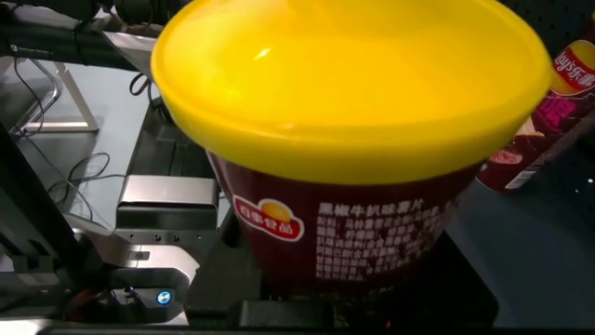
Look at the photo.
**Please give distance of the surface at <516, 229> from the surface at <482, 267>. Use mm. Roughly is fine. Spell it out.**
Seventy-five millimetres

**Between the surface at <522, 282> and the surface at <66, 167>, what's the distance? Use mm. Roughly is fine. Spell it out.**
One thousand six hundred thirty-four millimetres

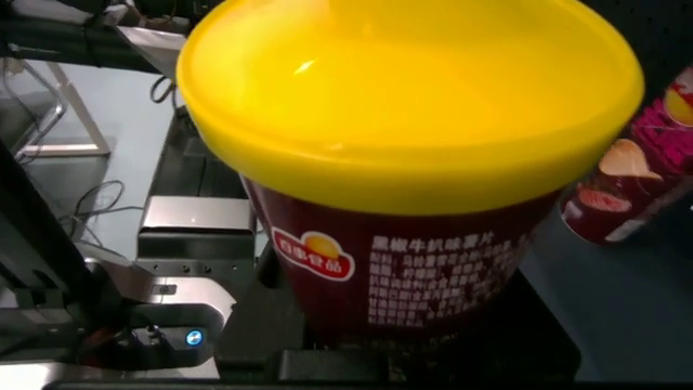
**Please give distance of the surface at <649, 359> from the surface at <114, 47>. Use mm. Roughly is fine. Spell it out.**
Five hundred sixty-six millimetres

**Between the surface at <648, 148> and the surface at <105, 124>, what's the distance? Use mm. Roughly is fine. Spell it out.**
One thousand eight hundred sixty-four millimetres

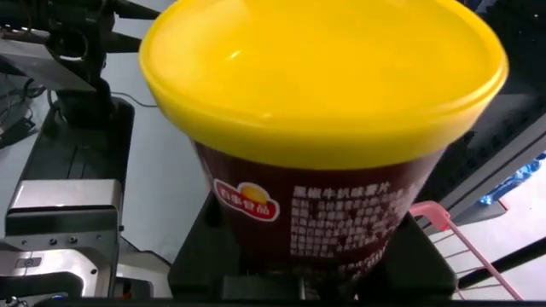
**Please give distance of the surface at <97, 58> from the surface at <532, 281>. Use mm. Roughly is fine. Spell it out.**
One thousand eight hundred seventeen millimetres

**Between the surface at <82, 275> and the surface at <170, 250>, what's the distance? Use mm. Roughly is fine. Spell it out.**
Seven hundred fourteen millimetres

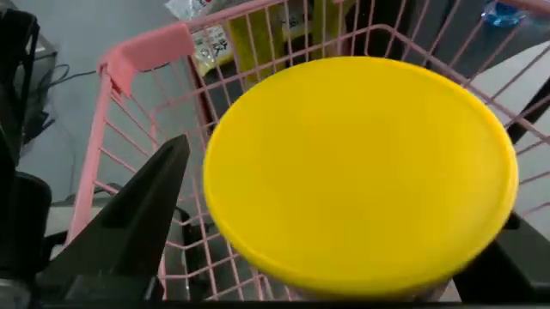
**Please give distance of the surface at <207, 63> from the surface at <352, 21>. Use mm. Roughly is fine. Spell it out.**
Two hundred seventy-two millimetres

**Between the surface at <333, 34> and the surface at <92, 74>, what's the distance? Use mm. Roughly is fine. Spell it out.**
One thousand five hundred twenty-five millimetres

